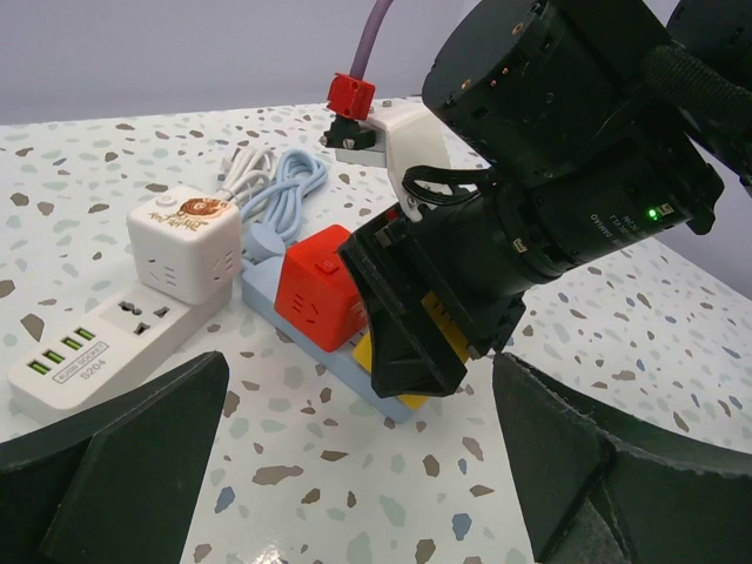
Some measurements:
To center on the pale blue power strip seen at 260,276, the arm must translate left.
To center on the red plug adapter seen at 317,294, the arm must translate left.
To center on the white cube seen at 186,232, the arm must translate left.
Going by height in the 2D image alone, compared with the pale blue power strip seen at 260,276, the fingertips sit lower.
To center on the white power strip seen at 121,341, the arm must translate left.
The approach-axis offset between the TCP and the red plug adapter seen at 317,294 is 12.0 centimeters.
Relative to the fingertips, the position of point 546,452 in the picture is lower.
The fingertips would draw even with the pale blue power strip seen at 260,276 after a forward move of 17.3 centimeters.
